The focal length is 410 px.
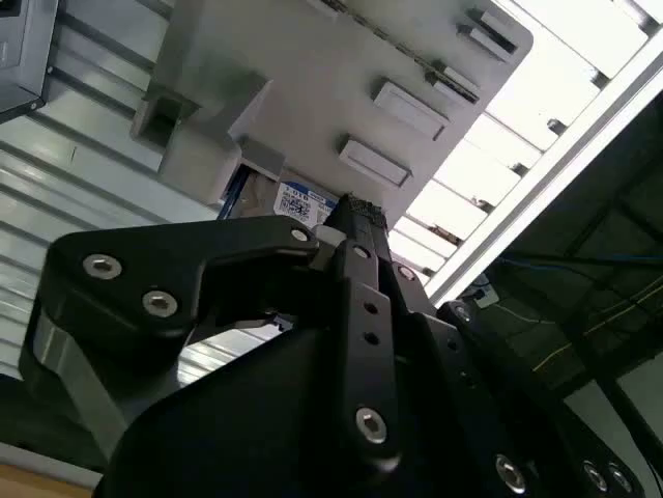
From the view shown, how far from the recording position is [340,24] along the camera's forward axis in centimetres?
26.9

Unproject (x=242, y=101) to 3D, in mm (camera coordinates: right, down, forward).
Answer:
(-49, -83, 232)

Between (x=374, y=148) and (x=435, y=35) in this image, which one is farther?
(x=374, y=148)

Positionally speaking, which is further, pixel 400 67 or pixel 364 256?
pixel 400 67

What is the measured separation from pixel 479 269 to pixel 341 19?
0.797 feet

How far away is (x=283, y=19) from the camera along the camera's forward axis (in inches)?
10.55

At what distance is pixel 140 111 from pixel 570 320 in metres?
1.58

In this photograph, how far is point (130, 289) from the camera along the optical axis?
7.0cm

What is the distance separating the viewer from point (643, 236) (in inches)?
48.66

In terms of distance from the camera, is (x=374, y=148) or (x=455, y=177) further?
(x=455, y=177)

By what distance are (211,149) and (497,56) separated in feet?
0.69

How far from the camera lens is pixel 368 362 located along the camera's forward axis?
76 millimetres

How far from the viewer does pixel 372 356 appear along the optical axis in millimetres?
78

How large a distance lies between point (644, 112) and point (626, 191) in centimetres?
22.5

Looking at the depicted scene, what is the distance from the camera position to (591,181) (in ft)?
3.88

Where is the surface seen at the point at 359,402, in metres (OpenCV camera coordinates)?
(0.005, 0.025, 0.066)

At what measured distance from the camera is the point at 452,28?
26.9cm

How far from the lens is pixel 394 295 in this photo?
116 millimetres

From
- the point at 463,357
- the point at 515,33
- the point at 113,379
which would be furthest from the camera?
the point at 515,33

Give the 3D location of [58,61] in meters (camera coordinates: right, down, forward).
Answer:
(-0.194, -0.133, 0.291)

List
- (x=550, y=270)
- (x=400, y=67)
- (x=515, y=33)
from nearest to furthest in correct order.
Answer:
(x=515, y=33)
(x=400, y=67)
(x=550, y=270)

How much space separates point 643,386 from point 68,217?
5.932 feet

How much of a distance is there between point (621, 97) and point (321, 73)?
0.720 ft
